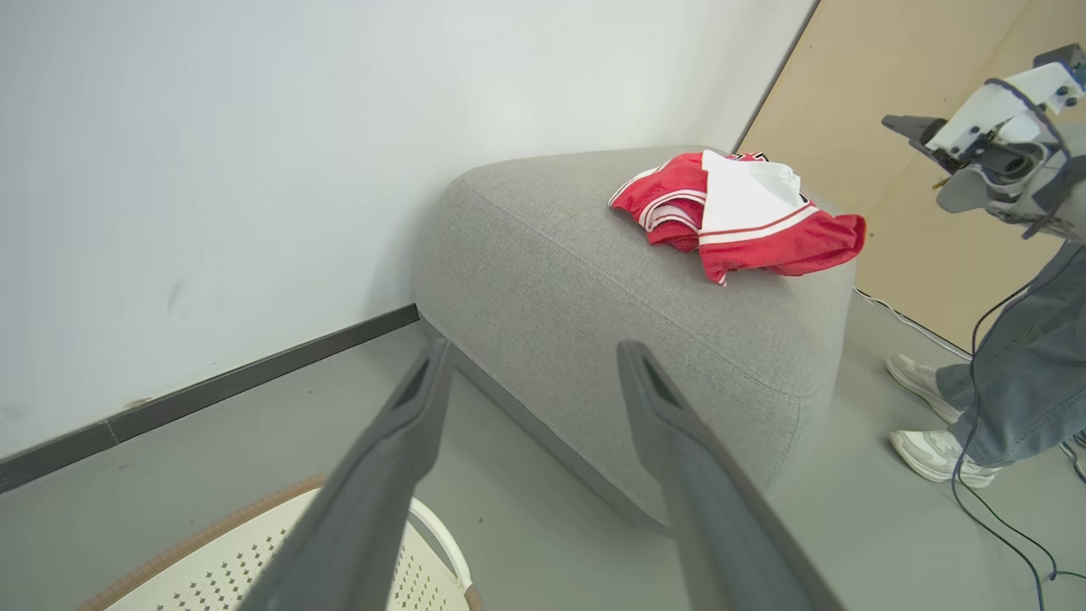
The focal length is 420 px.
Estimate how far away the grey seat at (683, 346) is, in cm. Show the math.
True size ≈ 49.2 cm
Edges: (465, 174), (804, 441)
Size in pixels = √((804 - 465)² + (441 - 174)²) = 432 px
Depth = focal length · true size / size in pixels = 420 · 49.2 / 432 = 47.8 cm
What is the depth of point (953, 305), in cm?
135.7
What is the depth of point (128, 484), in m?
0.431
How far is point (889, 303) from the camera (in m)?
1.474
